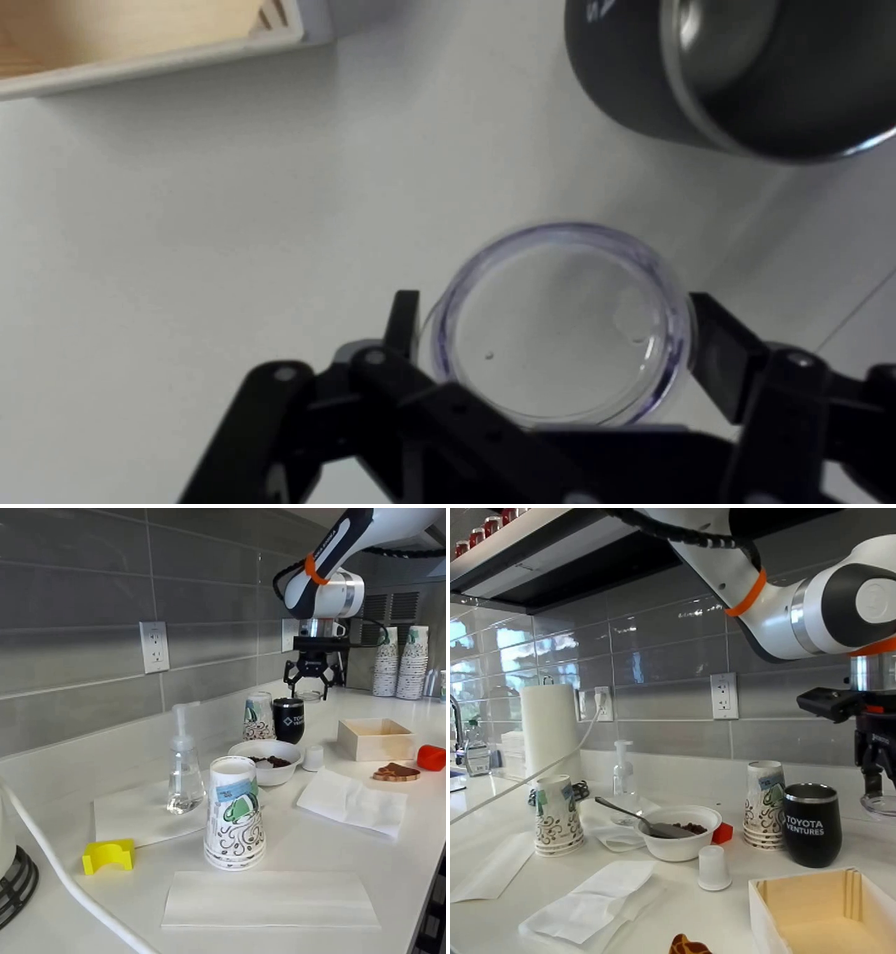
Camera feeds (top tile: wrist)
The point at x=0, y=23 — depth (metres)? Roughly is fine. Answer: 0.20 m
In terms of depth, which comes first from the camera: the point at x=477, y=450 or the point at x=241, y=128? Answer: The point at x=477, y=450
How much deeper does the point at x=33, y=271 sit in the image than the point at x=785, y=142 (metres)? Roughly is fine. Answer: 0.10 m
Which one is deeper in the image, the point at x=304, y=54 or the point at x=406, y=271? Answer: The point at x=406, y=271
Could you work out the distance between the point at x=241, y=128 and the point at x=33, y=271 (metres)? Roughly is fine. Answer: 0.13 m
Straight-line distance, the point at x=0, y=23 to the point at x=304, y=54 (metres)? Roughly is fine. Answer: 0.12 m
